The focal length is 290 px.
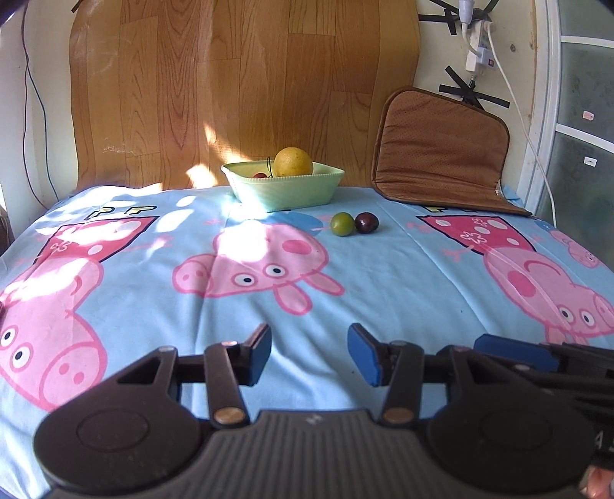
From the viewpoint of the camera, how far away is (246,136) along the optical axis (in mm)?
530

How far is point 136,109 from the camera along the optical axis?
17.72 inches

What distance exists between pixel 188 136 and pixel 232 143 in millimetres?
98

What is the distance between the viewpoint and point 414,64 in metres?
0.461

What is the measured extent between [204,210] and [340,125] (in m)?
0.334

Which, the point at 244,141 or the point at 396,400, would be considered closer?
the point at 396,400

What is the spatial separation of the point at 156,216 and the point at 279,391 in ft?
1.133

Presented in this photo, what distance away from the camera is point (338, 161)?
59.0 centimetres

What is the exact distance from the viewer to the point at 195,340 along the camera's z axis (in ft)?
0.629

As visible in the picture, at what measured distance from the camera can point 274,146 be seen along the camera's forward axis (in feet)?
1.818

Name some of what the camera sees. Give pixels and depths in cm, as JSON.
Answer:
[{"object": "brown cushion", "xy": [441, 150], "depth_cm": 57.6}, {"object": "pale green bowl", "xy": [286, 190], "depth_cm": 39.5}, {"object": "wood-patterned sheet", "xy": [246, 88], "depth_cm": 46.8}, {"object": "large yellow-orange fruit", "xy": [292, 162], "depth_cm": 42.8}, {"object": "green fruit", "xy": [342, 225], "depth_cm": 33.9}, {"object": "dark purple fruit", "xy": [367, 223], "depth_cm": 35.1}]

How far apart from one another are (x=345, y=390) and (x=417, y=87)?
61.5cm

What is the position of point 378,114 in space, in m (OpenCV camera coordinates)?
(0.138, -0.319, 0.540)

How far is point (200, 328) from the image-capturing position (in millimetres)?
202

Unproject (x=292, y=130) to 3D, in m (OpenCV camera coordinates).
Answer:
(-0.045, -0.271, 0.539)

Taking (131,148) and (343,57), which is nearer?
(343,57)

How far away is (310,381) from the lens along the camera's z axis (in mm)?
172
